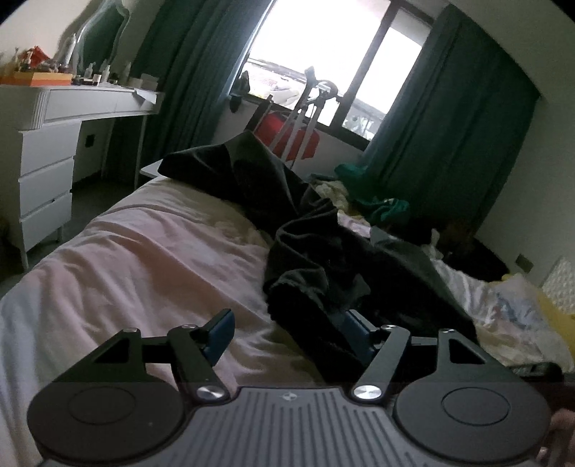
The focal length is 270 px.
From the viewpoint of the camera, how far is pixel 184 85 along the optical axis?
154.8 centimetres

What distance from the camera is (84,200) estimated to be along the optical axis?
136.7 centimetres

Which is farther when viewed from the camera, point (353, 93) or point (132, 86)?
point (353, 93)

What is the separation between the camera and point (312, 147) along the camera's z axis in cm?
148.8

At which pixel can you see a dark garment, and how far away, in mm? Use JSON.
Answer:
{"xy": [309, 230], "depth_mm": 502}

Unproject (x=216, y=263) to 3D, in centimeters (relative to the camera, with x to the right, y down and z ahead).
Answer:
(-10.2, 1.8, 35.9)

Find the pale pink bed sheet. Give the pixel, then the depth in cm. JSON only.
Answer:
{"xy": [151, 259], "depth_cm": 29.7}

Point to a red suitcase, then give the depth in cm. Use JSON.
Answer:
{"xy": [284, 135], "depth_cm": 138.8}

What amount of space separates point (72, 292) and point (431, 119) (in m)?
2.059

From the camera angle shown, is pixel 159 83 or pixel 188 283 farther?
pixel 159 83

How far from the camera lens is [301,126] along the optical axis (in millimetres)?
1362

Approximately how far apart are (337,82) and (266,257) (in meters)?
1.869

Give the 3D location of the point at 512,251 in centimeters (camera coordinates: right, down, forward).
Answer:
(169.1, 0.5, 155.3)

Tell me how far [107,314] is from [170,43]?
82.59 inches

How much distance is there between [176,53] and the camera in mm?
1435

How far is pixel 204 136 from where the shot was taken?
1730 mm

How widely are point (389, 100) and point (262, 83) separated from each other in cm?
98.1

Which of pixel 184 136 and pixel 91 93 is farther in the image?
pixel 184 136

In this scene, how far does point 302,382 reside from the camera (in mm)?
254

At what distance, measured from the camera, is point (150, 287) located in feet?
0.880

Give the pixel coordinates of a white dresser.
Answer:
(47, 172)
